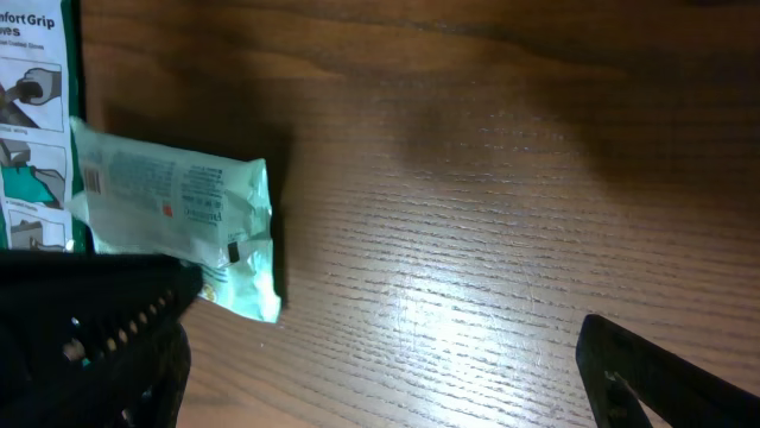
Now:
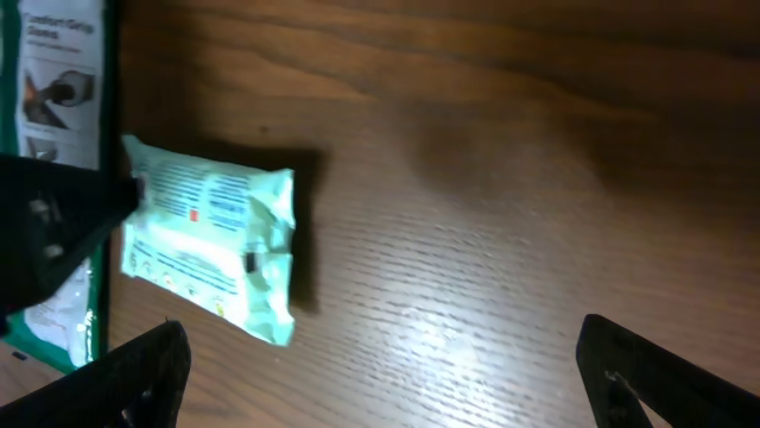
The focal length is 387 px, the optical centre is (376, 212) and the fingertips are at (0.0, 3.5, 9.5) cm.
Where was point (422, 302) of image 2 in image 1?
[399, 279]
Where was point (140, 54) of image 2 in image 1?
[102, 46]
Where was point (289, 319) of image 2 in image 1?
[275, 298]
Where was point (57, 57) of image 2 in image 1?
[21, 55]
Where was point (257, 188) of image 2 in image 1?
[231, 181]
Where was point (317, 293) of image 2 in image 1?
[294, 276]
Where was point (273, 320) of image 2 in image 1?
[260, 301]
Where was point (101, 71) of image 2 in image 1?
[66, 67]
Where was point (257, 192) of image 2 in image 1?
[232, 185]
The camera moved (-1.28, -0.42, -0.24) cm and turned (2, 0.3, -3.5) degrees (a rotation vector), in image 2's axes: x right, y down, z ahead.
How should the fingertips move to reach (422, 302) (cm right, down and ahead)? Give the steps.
In image 1: (399, 279)
Lens distortion: small
Corrected for the turn = (399, 279) rotated by (-2, -0.3, 3.5) degrees = (393, 294)
Parallax in x = 393 − 422 = -29 px
Pixels from centre = 393 − 376 = 17 px
Depth = (focal length × move right − pixels from centre × move ahead) ÷ parallax = (387 × (-1.28) − 17 × (-0.24)) ÷ (-29) = (-495.36 − (-4.08)) ÷ (-29) = -491.28 ÷ (-29) = 16.9 cm
Right of the camera = (x − centre x) × depth ÷ focal length = (422 − 376) × 16.9 ÷ 387 = 2.0 cm
Down from the camera = (y − centre y) × depth ÷ focal length = (302 − 212) × 16.9 ÷ 387 = 3.9 cm
Offset = (right, down, depth) − fingertips = (2.0, 3.9, 16.9) − (0.0, 3.5, 9.5) = (2.0, 0.4, 7.4) cm
Between the fingers? no
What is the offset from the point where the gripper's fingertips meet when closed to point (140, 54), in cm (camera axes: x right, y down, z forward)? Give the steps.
In image 1: (102, 46)
Lens distortion: small
Corrected for the turn = (102, 46) rotated by (-2, -0.3, 3.5) degrees = (113, 45)
Parallax in x = 113 − 140 = -27 px
Pixels from centre = 113 − 376 = -263 px
Depth = (focal length × move right − pixels from centre × move ahead) ÷ parallax = (387 × (-1.28) − (-263) × (-0.24)) ÷ (-27) = (-495.36 − 63.12) ÷ (-27) = -558.48 ÷ (-27) = 20.7 cm
Right of the camera ≈ -12.8 cm
Down from the camera ≈ -8.6 cm
Offset = (right, down, depth) − fingertips = (-12.8, -8.6, 20.7) − (0.0, 3.5, 9.5) = (-12.8, -12.1, 11.2) cm
Between the fingers? no
